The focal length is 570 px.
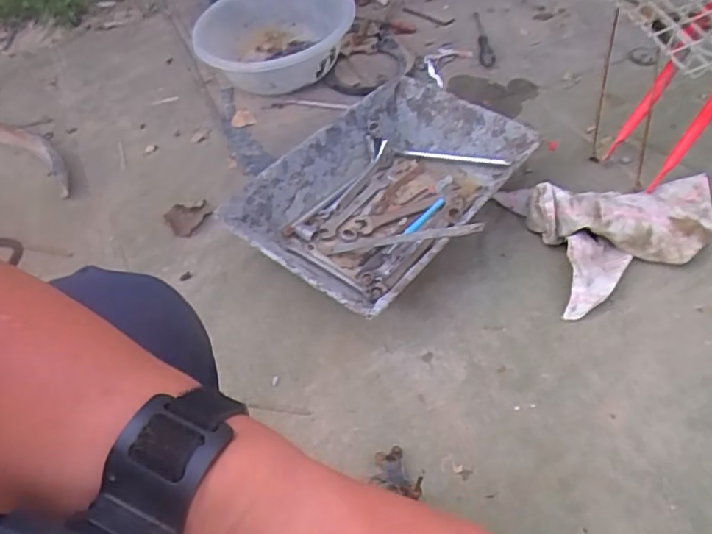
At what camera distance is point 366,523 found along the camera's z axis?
0.628 feet

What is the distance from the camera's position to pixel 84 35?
4.812 feet

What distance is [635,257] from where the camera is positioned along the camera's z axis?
84.7 cm

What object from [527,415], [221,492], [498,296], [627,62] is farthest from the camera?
[627,62]

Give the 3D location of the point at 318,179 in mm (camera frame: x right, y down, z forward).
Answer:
(-62, -146, 956)

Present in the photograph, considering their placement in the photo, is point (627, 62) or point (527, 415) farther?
point (627, 62)

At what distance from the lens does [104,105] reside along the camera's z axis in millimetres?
1222

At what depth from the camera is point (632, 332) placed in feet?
2.597

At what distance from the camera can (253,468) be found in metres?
0.212

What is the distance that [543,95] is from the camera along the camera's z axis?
107.0 cm

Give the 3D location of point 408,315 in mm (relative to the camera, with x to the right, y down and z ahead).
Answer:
(78, 72, 842)

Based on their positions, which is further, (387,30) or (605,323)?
(387,30)

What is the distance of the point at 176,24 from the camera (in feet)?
4.453

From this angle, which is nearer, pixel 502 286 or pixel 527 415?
pixel 527 415

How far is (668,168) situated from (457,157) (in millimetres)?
326

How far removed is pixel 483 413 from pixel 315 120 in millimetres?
675

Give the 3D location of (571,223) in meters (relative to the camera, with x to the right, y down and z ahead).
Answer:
(0.310, -0.063, 0.824)

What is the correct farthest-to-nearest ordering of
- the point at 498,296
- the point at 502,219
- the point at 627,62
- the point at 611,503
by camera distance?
the point at 627,62, the point at 502,219, the point at 498,296, the point at 611,503

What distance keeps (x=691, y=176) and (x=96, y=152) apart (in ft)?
3.580

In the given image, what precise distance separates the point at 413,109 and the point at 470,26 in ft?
1.005

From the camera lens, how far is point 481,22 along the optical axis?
121.0 centimetres

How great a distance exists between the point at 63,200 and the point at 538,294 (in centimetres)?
84.8

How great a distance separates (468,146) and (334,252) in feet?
0.958
